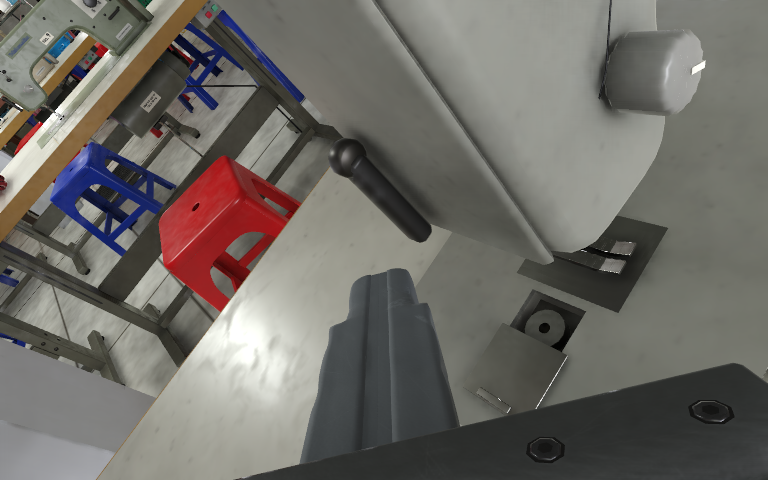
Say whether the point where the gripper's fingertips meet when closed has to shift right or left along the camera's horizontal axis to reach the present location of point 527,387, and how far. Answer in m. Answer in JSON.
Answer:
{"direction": "right", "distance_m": 0.068}

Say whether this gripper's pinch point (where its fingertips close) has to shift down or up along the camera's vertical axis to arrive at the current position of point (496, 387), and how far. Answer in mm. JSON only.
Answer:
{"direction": "down", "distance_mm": 51}

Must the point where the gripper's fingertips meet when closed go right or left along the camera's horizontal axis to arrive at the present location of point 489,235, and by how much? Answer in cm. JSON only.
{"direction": "right", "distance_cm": 3.8}

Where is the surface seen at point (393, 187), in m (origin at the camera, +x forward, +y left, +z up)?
(0.193, -0.004, 0.020)

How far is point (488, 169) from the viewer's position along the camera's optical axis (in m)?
0.146

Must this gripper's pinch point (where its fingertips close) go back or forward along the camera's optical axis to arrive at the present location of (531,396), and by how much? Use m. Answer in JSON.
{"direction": "forward", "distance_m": 0.054}

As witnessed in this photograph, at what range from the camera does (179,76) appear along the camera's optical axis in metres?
1.795

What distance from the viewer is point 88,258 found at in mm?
3053

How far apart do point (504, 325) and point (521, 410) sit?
46mm

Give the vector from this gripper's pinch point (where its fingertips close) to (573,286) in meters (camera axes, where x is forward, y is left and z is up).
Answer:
(0.073, -0.096, -0.001)

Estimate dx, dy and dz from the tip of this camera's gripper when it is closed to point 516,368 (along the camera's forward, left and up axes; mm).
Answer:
(66, -65, -41)

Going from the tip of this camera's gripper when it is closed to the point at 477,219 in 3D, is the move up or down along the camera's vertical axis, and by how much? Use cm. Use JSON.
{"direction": "up", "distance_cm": 3.0}

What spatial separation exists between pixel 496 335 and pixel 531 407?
0.141 feet

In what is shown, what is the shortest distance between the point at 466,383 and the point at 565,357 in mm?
52

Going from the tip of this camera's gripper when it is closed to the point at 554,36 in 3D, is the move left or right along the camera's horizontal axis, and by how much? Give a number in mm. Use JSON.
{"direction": "right", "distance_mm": 45}

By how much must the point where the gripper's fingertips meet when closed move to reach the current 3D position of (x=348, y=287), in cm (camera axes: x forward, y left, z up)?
(17.6, 2.7, -1.1)

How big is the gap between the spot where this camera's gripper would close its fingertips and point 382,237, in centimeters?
18.6

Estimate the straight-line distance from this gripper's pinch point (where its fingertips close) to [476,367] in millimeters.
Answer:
102

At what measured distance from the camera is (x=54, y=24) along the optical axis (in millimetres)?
1458

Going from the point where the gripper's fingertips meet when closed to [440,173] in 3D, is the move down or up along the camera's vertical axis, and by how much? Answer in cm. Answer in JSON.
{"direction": "up", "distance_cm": 4.5}
